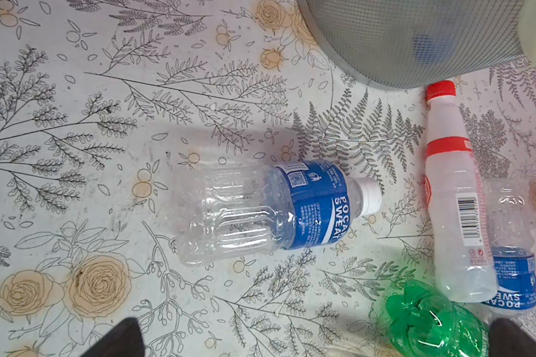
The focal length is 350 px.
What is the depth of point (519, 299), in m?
0.347
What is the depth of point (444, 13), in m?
0.230
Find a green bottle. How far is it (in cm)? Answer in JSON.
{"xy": [437, 333], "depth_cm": 30.1}
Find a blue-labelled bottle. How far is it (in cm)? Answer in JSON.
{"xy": [247, 209], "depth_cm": 29.8}
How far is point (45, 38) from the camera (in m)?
0.249
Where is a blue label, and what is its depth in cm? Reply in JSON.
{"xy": [314, 179], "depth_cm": 26.6}
